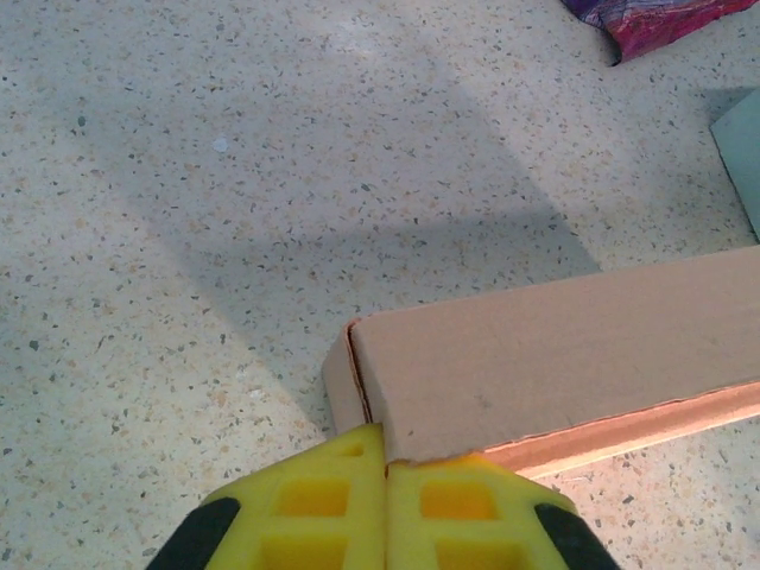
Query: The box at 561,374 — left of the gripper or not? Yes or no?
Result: No.
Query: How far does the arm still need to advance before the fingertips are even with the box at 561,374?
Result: 1.2 cm.
